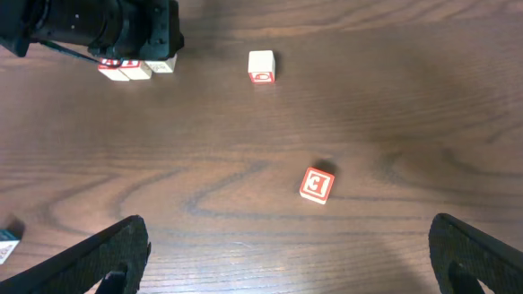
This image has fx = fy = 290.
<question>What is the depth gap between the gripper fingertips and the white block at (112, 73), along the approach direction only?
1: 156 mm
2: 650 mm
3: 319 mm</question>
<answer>3</answer>
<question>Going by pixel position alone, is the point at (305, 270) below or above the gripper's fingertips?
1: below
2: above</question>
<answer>1</answer>
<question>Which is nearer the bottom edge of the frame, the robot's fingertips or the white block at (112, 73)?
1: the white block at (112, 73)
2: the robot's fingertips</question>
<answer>2</answer>
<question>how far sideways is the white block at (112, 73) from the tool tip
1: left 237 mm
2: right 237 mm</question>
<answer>1</answer>
